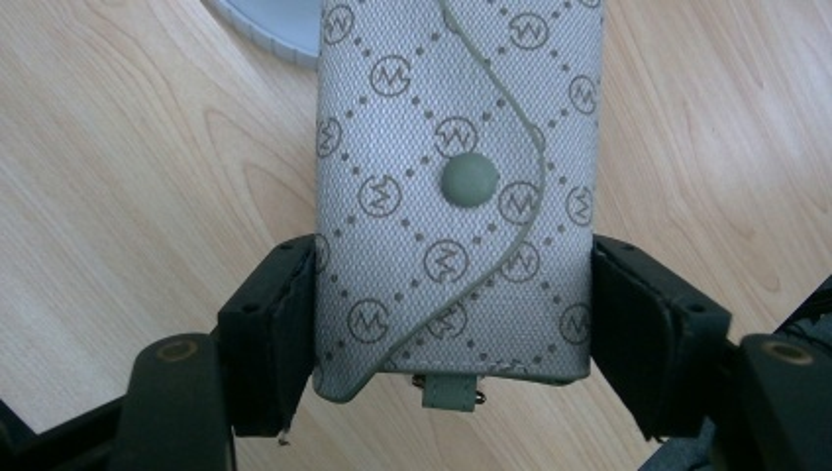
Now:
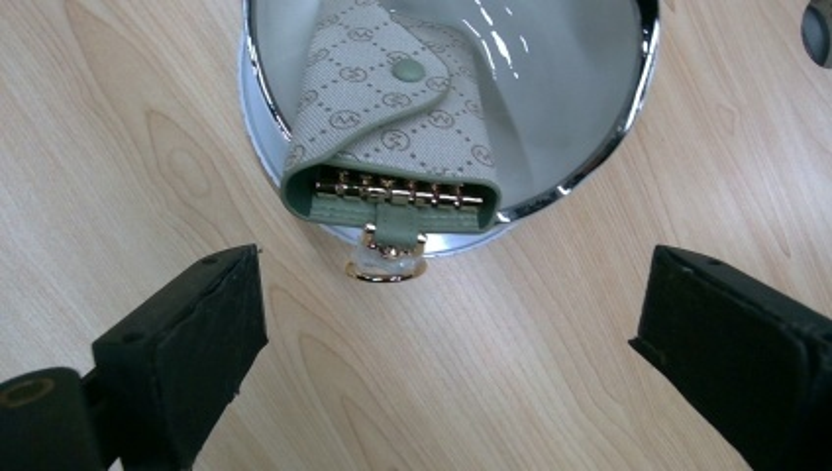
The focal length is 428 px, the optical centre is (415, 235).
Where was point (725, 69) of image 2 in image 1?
out of view
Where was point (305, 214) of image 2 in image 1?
moved
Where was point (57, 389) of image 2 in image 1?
on the gripper
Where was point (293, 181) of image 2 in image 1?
on the gripper
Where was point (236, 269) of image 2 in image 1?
on the gripper
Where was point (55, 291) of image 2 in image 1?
out of view
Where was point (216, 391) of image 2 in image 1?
on the gripper
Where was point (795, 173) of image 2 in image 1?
out of view
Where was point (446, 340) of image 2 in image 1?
hidden
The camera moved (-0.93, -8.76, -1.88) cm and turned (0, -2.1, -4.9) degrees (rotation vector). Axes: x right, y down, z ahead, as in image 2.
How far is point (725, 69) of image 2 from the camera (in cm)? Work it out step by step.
In image 1: out of view, so can't triangulate
Depth: about 26.0 cm
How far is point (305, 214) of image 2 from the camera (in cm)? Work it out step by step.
In image 1: it moved, so can't triangulate
Depth: about 12.4 cm
